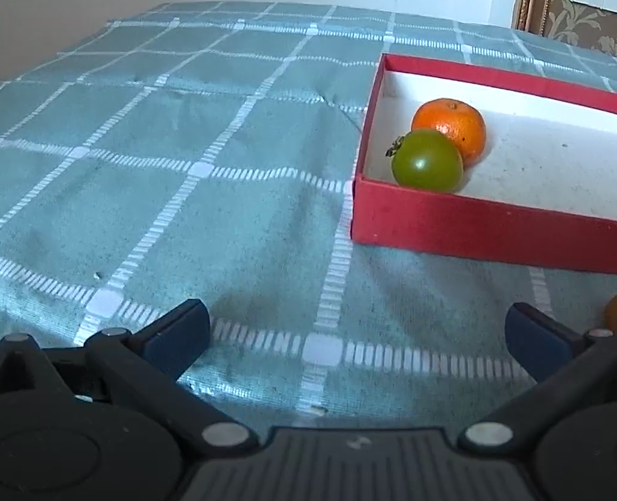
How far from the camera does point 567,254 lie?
0.583 feet

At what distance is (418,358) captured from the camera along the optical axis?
15.4 centimetres

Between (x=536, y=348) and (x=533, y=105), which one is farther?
(x=533, y=105)

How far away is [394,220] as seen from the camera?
0.186 meters

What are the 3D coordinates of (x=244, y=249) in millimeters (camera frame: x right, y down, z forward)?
(-28, 0, 196)

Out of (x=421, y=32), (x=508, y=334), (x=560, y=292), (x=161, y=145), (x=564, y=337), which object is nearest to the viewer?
(x=564, y=337)

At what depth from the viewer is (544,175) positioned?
24.5cm

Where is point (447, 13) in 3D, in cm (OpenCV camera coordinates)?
(28.0, -48.3, 79.8)

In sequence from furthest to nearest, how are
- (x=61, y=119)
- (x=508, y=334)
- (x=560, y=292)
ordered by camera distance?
1. (x=61, y=119)
2. (x=560, y=292)
3. (x=508, y=334)

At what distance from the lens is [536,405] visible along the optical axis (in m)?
0.068

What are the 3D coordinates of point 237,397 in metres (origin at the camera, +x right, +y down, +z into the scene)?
(-0.024, 0.048, 0.142)

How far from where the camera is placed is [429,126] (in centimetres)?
23.1

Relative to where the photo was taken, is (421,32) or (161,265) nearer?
(161,265)

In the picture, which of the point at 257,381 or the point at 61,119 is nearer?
the point at 257,381

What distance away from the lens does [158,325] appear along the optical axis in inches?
4.62

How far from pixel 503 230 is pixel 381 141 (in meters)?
0.116

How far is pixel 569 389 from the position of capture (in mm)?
71

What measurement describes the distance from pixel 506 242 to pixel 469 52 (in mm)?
358

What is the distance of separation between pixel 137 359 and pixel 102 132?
24.0 centimetres

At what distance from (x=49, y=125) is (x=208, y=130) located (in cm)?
13.0

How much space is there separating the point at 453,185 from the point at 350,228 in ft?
0.196

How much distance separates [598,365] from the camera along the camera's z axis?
3.01 inches

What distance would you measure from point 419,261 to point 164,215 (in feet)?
0.402
